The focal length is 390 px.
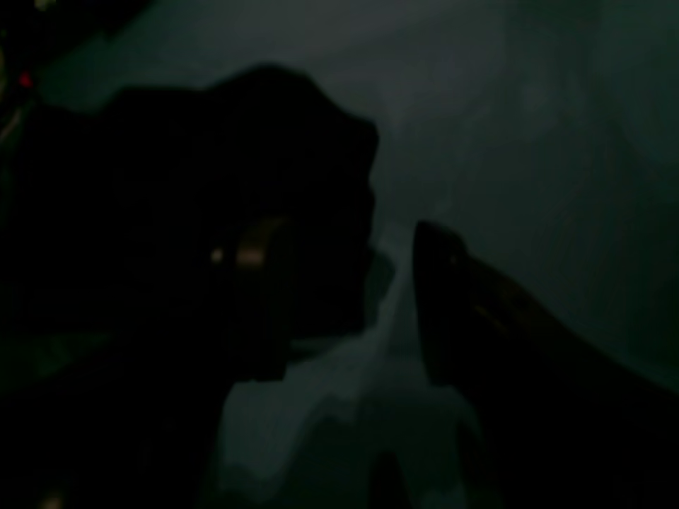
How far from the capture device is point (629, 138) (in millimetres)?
177

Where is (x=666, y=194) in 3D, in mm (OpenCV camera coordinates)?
(144, -27, 165)

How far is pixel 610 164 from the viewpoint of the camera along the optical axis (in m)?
0.178

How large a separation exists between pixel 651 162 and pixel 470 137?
84 millimetres

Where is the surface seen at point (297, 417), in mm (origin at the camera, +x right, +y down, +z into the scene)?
(-24, 94, 224)

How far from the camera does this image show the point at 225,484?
23.7 cm

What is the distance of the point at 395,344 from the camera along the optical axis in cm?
20.7

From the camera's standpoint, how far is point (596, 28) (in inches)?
7.76

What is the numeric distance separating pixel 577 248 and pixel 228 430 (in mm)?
223

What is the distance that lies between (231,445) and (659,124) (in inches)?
11.27

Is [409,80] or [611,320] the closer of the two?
[611,320]

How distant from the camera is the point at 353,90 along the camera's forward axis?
0.852ft

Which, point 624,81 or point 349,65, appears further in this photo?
point 349,65

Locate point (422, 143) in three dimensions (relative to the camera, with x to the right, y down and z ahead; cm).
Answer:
(4.9, -6.6, 22.7)

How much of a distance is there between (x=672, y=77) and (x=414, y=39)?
0.141 m

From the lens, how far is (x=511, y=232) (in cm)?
19.2

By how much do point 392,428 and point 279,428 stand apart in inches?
2.79

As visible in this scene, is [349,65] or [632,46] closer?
[632,46]

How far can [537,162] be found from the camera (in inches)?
7.65

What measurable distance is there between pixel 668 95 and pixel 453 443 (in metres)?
0.192

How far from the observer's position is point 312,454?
0.215m
